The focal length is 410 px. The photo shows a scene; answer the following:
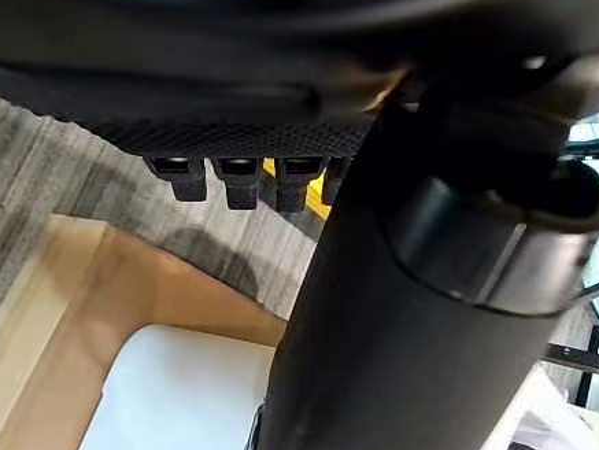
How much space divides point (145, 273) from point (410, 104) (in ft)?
1.174

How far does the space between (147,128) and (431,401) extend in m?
0.072

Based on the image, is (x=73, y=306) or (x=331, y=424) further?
(x=73, y=306)

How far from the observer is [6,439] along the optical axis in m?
0.317

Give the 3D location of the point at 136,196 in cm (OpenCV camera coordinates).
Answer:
(-22.4, -3.8, 55.7)

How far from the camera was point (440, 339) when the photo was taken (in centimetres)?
6.3

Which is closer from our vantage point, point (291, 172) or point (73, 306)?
point (291, 172)

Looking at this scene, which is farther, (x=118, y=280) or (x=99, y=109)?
(x=118, y=280)

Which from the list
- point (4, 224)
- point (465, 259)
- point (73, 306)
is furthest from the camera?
point (4, 224)

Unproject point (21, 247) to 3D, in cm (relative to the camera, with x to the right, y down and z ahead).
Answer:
(-32.8, 2.7, 46.7)

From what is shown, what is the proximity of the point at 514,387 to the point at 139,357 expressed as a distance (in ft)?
1.117

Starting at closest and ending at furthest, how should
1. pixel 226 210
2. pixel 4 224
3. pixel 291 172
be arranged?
pixel 291 172, pixel 4 224, pixel 226 210

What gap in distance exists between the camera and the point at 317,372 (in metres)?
0.074

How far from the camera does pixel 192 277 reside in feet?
1.357

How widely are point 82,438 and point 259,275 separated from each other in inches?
16.04

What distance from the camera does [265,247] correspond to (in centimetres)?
73.0

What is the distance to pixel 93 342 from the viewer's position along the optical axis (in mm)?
354

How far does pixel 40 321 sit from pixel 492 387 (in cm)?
39.6

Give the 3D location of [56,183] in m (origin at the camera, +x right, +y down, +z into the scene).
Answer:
(-0.297, -0.051, 0.491)

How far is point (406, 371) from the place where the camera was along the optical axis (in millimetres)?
67

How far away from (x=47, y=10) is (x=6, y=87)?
0.017 m

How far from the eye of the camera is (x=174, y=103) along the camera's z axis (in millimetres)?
61

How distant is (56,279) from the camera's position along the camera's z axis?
0.376m
